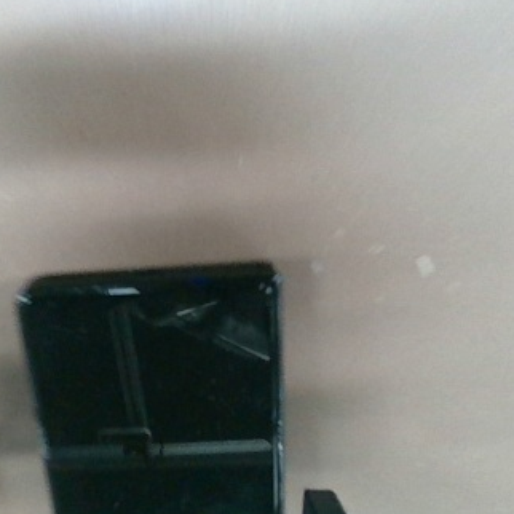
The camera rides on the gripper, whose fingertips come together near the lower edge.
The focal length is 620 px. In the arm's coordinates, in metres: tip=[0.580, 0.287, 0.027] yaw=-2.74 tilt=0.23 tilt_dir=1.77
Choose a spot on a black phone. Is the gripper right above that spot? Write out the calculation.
Black phone: pixel (157, 454)
Where the gripper would land: (133, 461)
Offset right in the image ≈ 0.007 m
Offset up in the image ≈ 0.002 m
Image right, in the arm's axes = (cos(yaw), sin(yaw)) = (cos(-2.74), sin(-2.74)) = (-0.920, -0.391)
Image up, in the arm's axes = (-sin(yaw), cos(yaw)) = (0.391, -0.920)
Move = offset right × image right + offset up × image up = 0.007 × (-0.920, -0.391) + 0.002 × (0.391, -0.920) = (-0.006, -0.005) m
Goal = tip + move = (0.580, 0.287) + (-0.006, -0.005) = (0.574, 0.282) m
Distance to move = √((-0.006)² + (-0.005)²) = 0.008 m
Lined up (within 0.02 m)? 0.008 < 0.02, so yes
